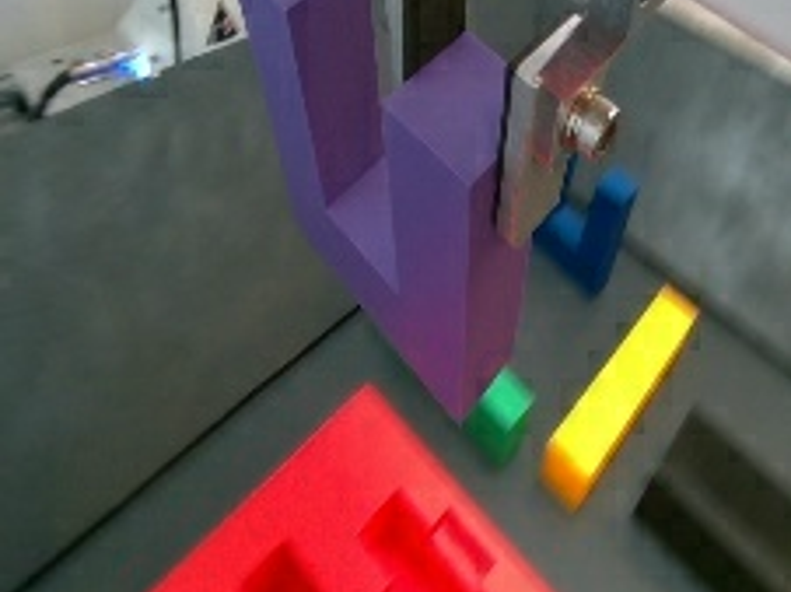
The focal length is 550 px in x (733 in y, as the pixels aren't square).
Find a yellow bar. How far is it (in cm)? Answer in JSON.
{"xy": [582, 446], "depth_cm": 42.8}
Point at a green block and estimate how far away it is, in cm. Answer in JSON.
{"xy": [498, 422], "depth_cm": 42.7}
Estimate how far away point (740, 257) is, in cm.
58.3
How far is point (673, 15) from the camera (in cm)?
64.1
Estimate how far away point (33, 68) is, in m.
0.697
